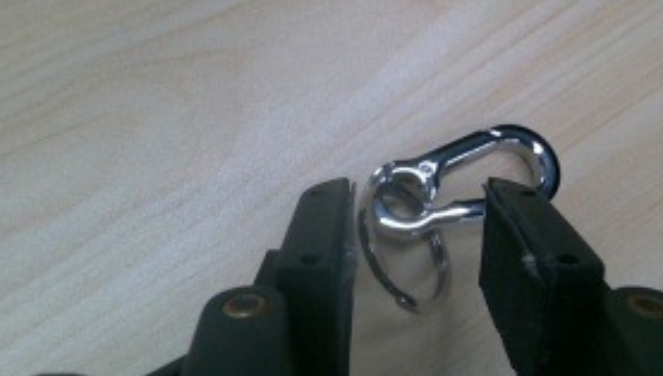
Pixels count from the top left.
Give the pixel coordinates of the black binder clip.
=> Black binder clip not visible
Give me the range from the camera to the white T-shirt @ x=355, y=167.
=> Not in the image
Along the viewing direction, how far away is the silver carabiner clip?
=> Approx. 12.6 cm
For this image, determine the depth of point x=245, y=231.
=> Approx. 12.0 cm
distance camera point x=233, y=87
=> Approx. 12.6 cm
